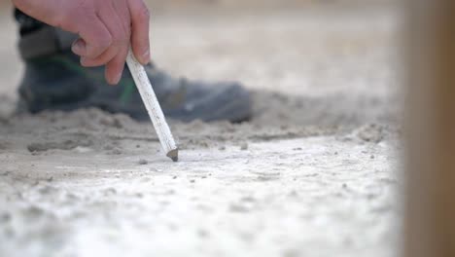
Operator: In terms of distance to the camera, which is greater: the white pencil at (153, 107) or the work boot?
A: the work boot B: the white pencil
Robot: A: the work boot
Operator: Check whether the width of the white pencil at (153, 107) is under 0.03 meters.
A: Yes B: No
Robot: A: Yes
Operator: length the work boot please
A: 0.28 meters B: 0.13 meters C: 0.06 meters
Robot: A: 0.28 meters
